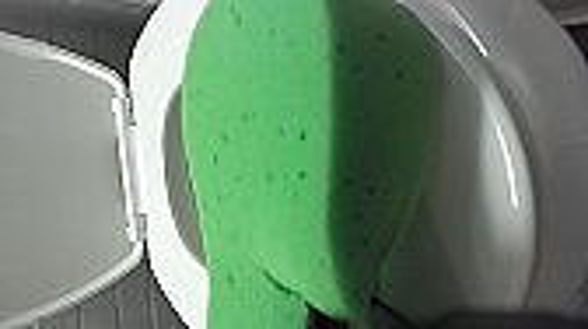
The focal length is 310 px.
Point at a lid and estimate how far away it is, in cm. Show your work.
Pixel: (71, 222)
Edge pixels: (71, 54), (71, 302)
Span in pixels = 302 − 54 = 248 px
Physical span ≈ 32.9 cm
Depth = focal length × physical span / span in pixels = 310 × 32.9 / 248 = 41.1 cm
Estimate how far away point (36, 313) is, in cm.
38.3
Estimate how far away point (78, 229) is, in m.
0.413
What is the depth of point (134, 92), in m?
0.415
